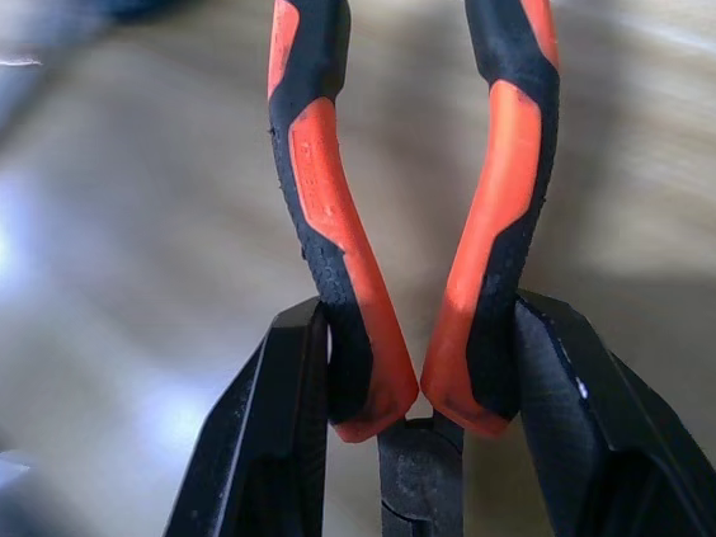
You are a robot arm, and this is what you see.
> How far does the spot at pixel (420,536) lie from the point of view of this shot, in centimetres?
It's about 8.7 cm away.
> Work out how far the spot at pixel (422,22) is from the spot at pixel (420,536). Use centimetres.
Straight line: 11.8 cm.
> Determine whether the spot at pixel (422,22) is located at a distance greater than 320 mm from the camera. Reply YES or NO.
NO
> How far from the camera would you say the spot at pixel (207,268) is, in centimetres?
13.9 cm.
